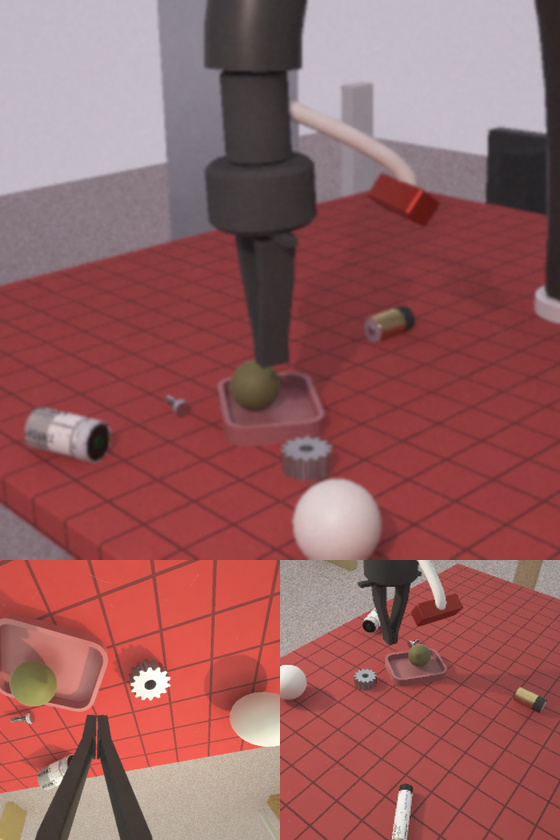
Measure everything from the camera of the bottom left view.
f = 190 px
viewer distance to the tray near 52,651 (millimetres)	169
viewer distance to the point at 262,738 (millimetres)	216
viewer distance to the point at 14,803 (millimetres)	2055
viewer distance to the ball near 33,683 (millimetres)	144
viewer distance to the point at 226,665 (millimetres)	220
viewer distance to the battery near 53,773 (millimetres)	250
